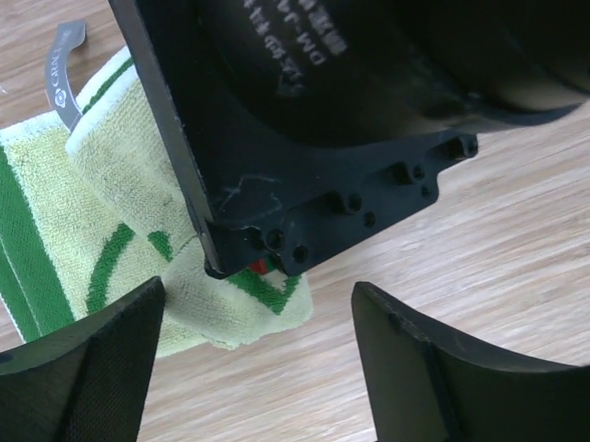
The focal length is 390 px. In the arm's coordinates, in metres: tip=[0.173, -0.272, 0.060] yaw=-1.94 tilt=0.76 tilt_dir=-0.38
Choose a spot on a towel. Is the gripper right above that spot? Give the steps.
Towel: at (76, 215)
Spot straight below the gripper: (260, 266)
Gap right in the image ≈ -0.080 m
Gap up in the image ≈ 0.027 m
Image right, in the arm's axes = (cos(yaw), sin(yaw)) = (cos(-1.94), sin(-1.94)) = (-0.361, -0.933)
Image up, in the arm's axes = (-sin(yaw), cos(yaw)) = (0.933, -0.361)
Move = gap right · image right + gap up · image up = -0.080 · (-0.361, -0.933) + 0.027 · (0.933, -0.361) = (0.054, 0.065) m
Target = tip + move = (0.173, -0.272) + (0.054, 0.065) = (0.227, -0.207) m
Length of the move = √(0.054² + 0.065²) = 0.085 m
Lined up (within 0.02 m)? 0.085 ≥ 0.02, so no
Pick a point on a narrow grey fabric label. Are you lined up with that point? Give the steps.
Narrow grey fabric label: at (70, 34)
Spot straight below the gripper: (260, 266)
Gap right in the image ≈ -0.086 m
Gap up in the image ≈ 0.108 m
Image right, in the arm's axes = (cos(yaw), sin(yaw)) = (cos(-1.94), sin(-1.94)) = (-0.361, -0.933)
Image up, in the arm's axes = (-sin(yaw), cos(yaw)) = (0.933, -0.361)
Move = gap right · image right + gap up · image up = -0.086 · (-0.361, -0.933) + 0.108 · (0.933, -0.361) = (0.132, 0.041) m
Target = tip + move = (0.173, -0.272) + (0.132, 0.041) = (0.305, -0.231) m
Length of the move = √(0.132² + 0.041²) = 0.138 m
Lined up (within 0.02 m)? 0.138 ≥ 0.02, so no
